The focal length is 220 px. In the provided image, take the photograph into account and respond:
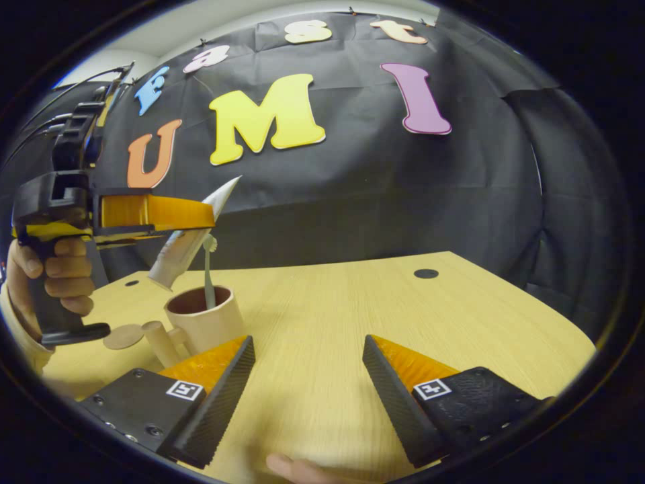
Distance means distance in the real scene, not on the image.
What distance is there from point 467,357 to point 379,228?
1.465ft

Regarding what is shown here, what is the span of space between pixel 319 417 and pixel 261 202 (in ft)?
1.84

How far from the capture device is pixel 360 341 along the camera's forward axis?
23.4cm

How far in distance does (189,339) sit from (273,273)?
371 mm

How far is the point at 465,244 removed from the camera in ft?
1.89

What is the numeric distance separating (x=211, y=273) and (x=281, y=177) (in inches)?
14.42

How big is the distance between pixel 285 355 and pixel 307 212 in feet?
1.41

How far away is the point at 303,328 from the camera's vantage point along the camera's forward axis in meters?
0.27

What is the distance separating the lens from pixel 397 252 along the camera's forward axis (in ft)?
1.94

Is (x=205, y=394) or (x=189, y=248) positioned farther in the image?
(x=189, y=248)

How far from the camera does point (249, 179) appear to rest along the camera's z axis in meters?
0.57

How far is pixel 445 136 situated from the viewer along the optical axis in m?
0.51

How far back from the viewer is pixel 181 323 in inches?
6.58

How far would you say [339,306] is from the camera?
33.0cm

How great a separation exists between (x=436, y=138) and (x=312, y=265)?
21.82 inches

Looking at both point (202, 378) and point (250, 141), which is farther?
point (250, 141)

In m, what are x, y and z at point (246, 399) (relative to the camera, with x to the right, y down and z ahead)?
(-0.066, 0.163, 0.144)

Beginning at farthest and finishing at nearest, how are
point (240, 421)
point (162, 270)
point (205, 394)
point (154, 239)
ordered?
point (154, 239) > point (162, 270) > point (240, 421) > point (205, 394)

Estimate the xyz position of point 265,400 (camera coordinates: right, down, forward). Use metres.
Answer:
(-0.048, 0.161, 0.144)

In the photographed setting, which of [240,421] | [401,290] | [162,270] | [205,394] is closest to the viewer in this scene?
[205,394]

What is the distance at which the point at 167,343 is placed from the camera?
0.14 meters

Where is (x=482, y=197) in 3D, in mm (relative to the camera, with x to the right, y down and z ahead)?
(496, -168, 540)

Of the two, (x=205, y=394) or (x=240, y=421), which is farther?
(x=240, y=421)
